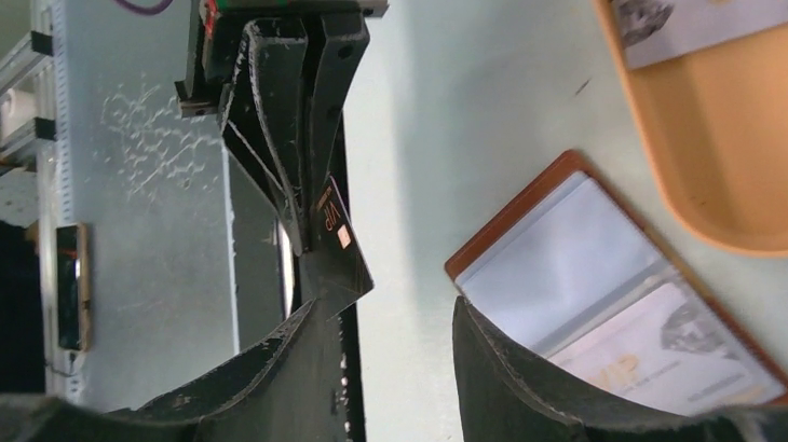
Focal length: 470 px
**Question:** With the camera held level facing north, which way from centre lies the card holder @ (568, 272), west or east?
**Answer:** east

**Question:** With x increasing rightward, is the step dx from the orange tray @ (739, 105) to the image centre positive?
**Answer:** no

